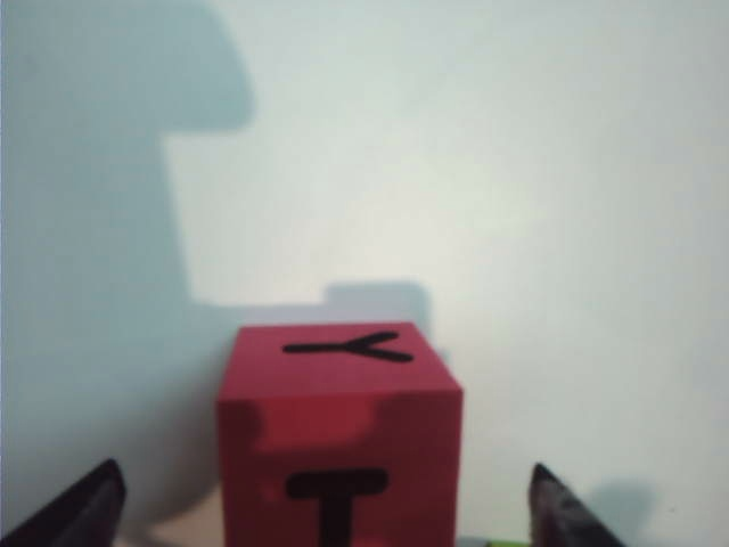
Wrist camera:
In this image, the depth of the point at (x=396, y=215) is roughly 14.7 cm.
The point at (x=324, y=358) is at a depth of 12.4 cm.
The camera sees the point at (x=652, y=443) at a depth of 17.7 cm.
